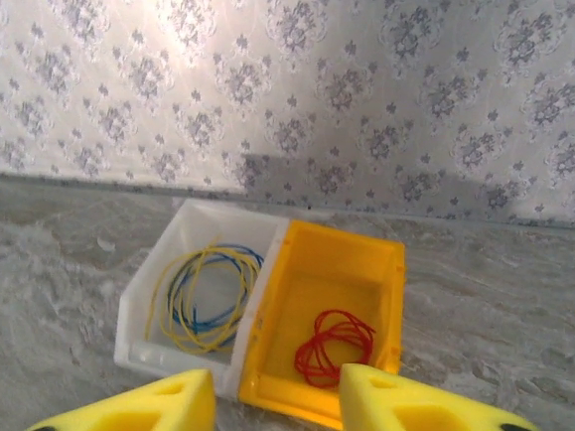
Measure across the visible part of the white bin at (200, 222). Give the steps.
Real span ≈ 12.1 cm
Opposite edges: (136, 272), (257, 308)
Apparent span = √((257 − 136)² + (308 − 272)²) = 126 px
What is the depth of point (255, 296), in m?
0.349
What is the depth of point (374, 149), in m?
0.494
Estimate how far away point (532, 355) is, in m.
0.397
